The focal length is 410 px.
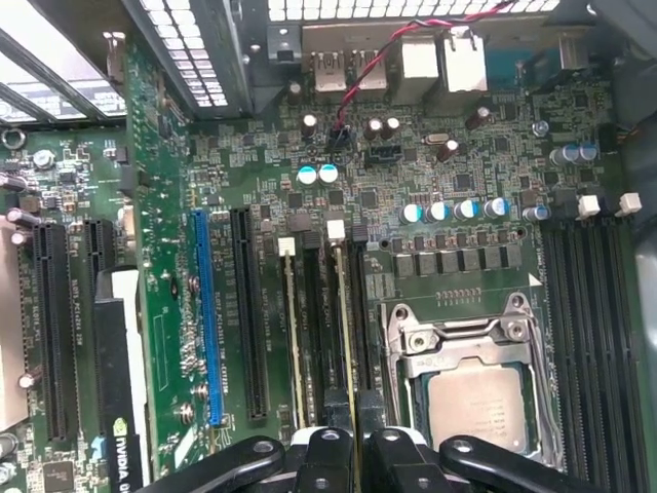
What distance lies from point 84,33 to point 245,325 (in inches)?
4.48

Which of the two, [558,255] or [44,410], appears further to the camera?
[558,255]

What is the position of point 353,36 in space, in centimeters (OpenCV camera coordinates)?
(1.1, -8.6, 16.2)

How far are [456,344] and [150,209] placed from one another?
0.139 metres

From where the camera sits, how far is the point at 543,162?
0.194 metres

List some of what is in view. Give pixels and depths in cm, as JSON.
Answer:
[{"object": "processor socket", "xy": [474, 384], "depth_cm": 18.2}, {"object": "memory stick", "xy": [346, 339], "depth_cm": 17.5}]

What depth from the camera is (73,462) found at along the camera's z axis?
17.2 cm

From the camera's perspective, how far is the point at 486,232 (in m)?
0.191

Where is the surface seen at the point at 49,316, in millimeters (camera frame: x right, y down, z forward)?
(-115, 27, 167)

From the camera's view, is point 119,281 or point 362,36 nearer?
point 119,281

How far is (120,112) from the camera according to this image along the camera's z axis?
17.2 centimetres

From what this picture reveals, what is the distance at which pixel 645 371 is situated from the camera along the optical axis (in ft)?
0.636

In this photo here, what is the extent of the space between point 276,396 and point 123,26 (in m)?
0.148

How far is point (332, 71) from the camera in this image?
0.570 ft

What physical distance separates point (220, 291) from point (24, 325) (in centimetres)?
8.2

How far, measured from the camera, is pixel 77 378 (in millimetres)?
173

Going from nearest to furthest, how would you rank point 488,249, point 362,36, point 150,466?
point 150,466
point 362,36
point 488,249

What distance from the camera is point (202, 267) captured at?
0.561 ft
